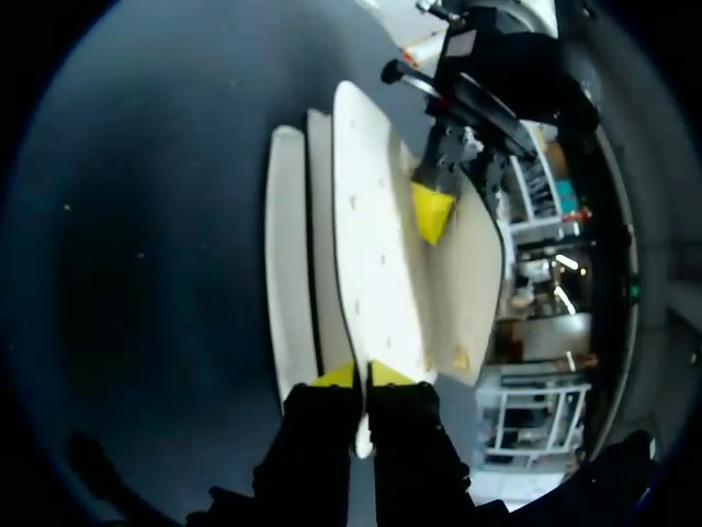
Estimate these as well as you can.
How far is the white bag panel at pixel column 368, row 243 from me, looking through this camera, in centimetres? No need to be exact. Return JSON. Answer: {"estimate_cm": 12}
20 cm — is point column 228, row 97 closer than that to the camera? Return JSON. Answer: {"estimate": true}
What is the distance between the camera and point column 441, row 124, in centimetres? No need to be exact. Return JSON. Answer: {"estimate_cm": 12}
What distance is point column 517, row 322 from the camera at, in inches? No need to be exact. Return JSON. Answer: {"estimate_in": 127}
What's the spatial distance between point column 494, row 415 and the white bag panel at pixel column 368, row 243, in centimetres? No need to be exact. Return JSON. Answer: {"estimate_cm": 385}
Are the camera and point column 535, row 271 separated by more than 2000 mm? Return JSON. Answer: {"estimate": true}
